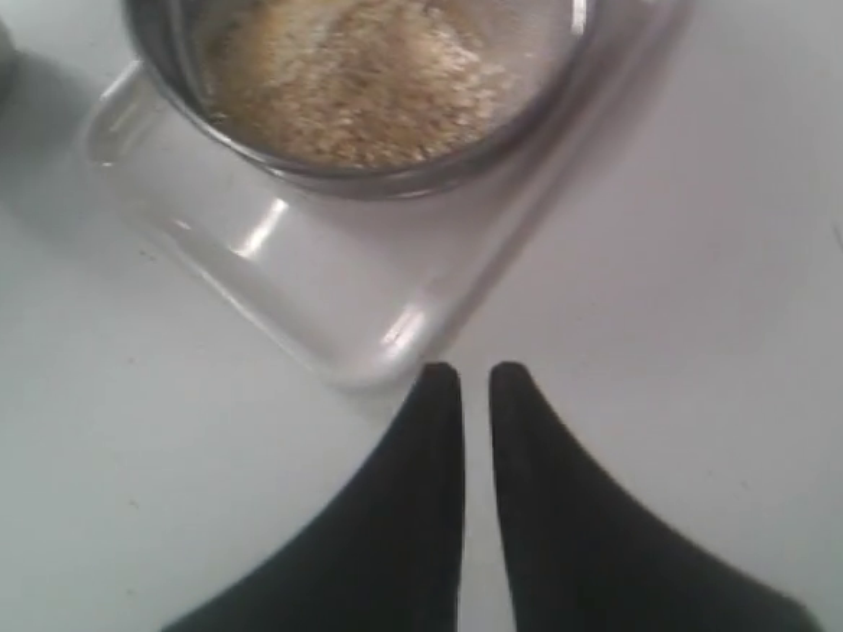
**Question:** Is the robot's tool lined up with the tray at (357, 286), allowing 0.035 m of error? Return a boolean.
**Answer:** False

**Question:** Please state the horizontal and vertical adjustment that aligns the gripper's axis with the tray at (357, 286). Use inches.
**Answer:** left 1.7, down 1.9

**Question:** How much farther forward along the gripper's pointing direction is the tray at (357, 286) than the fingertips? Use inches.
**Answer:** 7.2

